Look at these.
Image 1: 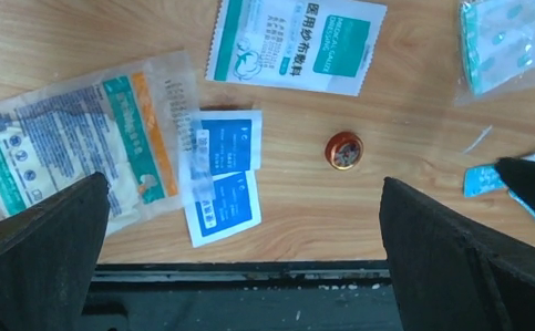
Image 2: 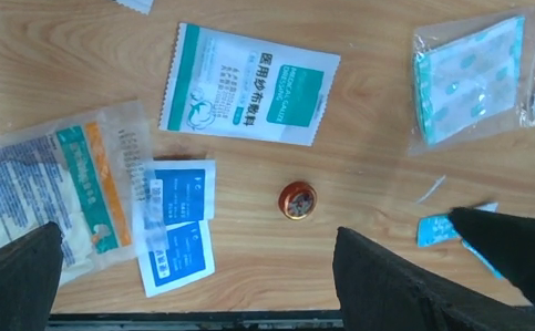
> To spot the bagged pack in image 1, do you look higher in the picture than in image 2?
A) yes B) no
A) yes
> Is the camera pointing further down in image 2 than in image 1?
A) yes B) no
B) no
